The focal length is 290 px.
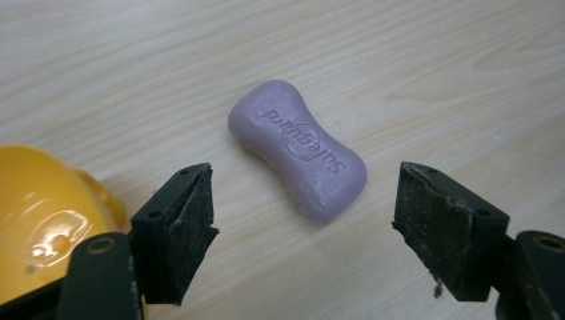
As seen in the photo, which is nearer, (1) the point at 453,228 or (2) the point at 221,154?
(1) the point at 453,228

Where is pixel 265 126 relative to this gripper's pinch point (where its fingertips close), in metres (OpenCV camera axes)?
(-0.019, -0.028, 0.057)

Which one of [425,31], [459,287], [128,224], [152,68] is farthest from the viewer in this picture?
[425,31]

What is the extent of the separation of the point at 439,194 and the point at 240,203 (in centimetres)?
13.1

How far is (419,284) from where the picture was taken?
19.1 cm

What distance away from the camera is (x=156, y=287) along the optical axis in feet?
0.23

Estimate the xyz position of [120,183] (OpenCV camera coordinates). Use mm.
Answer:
(-101, 14, 179)

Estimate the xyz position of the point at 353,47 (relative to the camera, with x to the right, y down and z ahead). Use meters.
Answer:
(0.055, -0.088, 0.225)

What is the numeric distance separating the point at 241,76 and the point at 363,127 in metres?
0.10

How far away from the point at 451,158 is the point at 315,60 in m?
0.12

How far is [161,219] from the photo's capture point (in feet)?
0.21

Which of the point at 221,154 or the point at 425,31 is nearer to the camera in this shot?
the point at 221,154

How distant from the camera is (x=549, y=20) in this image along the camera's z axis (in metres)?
0.26

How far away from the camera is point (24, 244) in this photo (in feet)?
0.48

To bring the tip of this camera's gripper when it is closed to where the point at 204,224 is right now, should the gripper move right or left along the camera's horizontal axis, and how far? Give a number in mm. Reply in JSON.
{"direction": "left", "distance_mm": 34}

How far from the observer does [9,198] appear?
0.453ft

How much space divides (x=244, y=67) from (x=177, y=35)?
53 mm

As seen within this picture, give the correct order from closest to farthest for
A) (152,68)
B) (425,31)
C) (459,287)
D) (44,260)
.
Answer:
1. (459,287)
2. (44,260)
3. (152,68)
4. (425,31)

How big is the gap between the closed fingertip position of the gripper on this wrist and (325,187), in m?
0.06

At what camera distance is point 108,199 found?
14.7 centimetres

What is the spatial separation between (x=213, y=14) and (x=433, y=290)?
24.8 cm

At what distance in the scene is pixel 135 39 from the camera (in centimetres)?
20.1

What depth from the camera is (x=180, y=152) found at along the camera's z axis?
0.619ft

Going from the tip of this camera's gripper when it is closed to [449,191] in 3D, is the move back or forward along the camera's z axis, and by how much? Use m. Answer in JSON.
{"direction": "back", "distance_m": 0.036}

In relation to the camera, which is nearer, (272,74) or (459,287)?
(459,287)

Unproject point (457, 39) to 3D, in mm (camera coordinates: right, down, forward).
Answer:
(147, -102, 242)

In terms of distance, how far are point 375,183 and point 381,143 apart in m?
0.03
